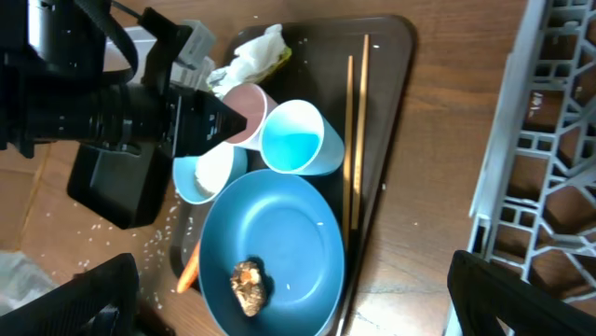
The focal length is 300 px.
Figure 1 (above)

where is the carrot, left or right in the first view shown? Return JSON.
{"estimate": "left"}
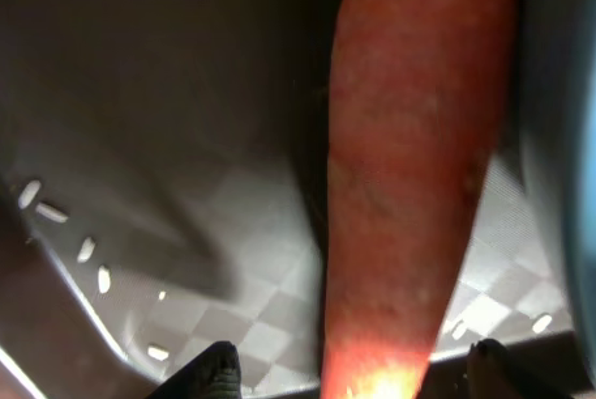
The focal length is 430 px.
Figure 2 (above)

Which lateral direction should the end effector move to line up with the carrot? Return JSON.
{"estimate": "right"}
